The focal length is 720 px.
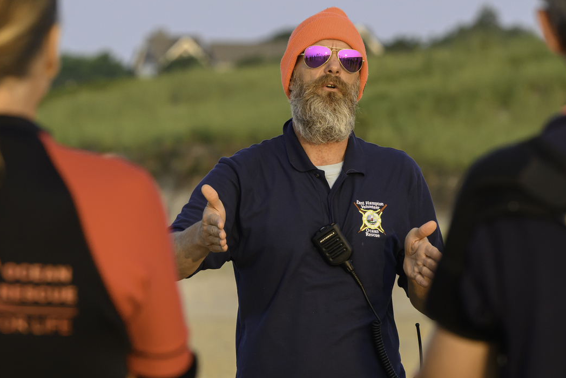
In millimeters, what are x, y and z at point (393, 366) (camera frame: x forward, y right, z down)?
(3085, 468, 750)

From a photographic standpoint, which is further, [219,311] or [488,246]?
[219,311]

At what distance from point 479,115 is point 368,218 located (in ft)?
68.8

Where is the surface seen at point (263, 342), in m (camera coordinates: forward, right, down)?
(3.07, -0.08, 0.65)

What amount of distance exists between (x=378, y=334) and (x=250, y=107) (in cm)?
2232

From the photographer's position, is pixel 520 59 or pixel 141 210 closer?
pixel 141 210

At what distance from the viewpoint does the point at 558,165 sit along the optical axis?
145cm

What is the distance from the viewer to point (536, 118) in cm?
2287

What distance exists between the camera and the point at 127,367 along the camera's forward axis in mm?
1725

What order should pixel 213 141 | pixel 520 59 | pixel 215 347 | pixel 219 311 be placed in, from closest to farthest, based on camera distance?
1. pixel 215 347
2. pixel 219 311
3. pixel 213 141
4. pixel 520 59

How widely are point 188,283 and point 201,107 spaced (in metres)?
9.04

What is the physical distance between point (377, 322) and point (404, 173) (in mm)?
744

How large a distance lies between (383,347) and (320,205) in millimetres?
675

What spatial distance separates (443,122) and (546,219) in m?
21.9

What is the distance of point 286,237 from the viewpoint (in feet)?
10.3

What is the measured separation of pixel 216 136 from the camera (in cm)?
2132

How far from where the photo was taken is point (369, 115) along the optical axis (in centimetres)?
2316

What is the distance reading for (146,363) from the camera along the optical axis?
1.73 m

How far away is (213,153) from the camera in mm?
20990

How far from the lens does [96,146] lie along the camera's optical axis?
23132mm

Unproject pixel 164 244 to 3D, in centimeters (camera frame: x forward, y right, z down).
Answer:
(168, -28, 13)

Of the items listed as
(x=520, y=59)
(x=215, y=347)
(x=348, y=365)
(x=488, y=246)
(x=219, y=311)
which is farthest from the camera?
(x=520, y=59)

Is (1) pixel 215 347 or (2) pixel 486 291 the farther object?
(1) pixel 215 347
